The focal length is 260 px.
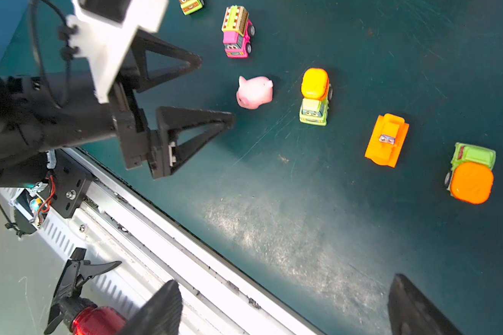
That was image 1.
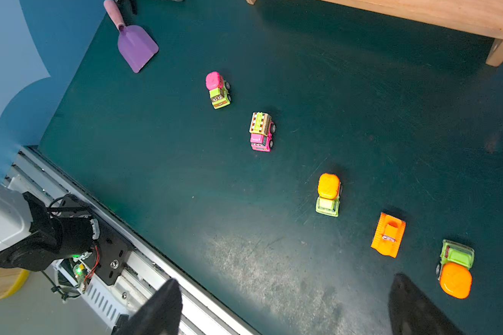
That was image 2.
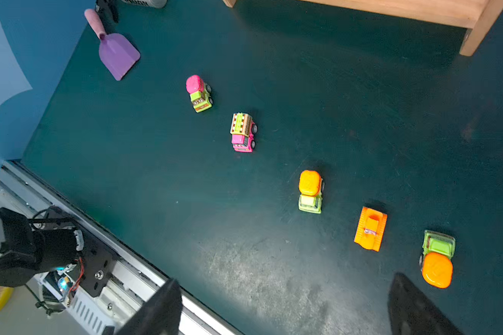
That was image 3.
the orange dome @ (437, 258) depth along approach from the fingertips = 12.2 cm
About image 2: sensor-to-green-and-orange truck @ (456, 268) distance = 26.5 cm
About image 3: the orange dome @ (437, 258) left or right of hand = right
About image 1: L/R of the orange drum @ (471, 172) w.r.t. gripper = right
